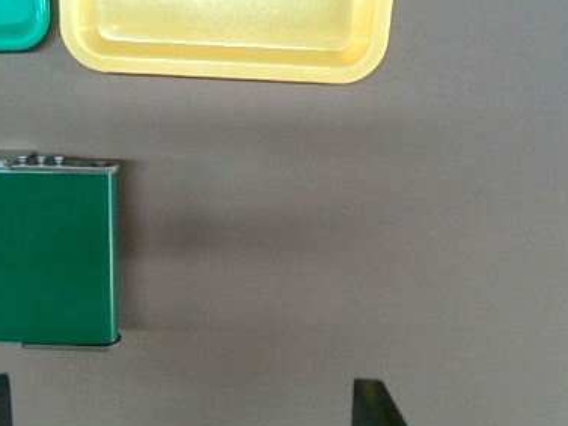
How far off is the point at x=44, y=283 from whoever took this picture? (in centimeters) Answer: 46.3
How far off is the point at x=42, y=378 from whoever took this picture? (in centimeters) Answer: 56.7
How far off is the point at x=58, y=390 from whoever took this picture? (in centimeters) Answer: 57.3
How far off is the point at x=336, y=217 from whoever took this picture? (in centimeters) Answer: 54.4
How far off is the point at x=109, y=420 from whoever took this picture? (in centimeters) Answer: 58.8
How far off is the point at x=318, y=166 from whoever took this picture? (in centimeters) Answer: 52.8
